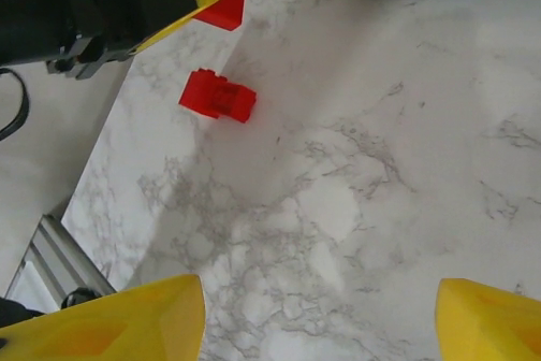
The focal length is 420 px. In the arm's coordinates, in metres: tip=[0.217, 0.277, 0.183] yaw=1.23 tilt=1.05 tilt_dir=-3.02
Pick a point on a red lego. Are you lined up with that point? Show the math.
Red lego: at (208, 95)
Going straight down, the gripper lands at: (527, 325)
Gap right in the image: about -0.245 m
Gap up in the image: about 0.213 m
Image right, in the arm's axes = (cos(yaw), sin(yaw)) = (cos(1.23), sin(1.23)) = (0.334, 0.942)
Image up, in the arm's axes = (-sin(yaw), cos(yaw)) = (-0.942, 0.334)
Move = gap right * image right + gap up * image up = -0.245 * (0.334, 0.942) + 0.213 * (-0.942, 0.334) = (-0.282, -0.160) m
New position = tip + move = (0.217, 0.277) + (-0.282, -0.160) = (-0.065, 0.117) m
Distance to move = sqrt((-0.282)^2 + (-0.160)^2) = 0.324 m
Lined up (within 0.02 m)? 0.324 >= 0.02, so no
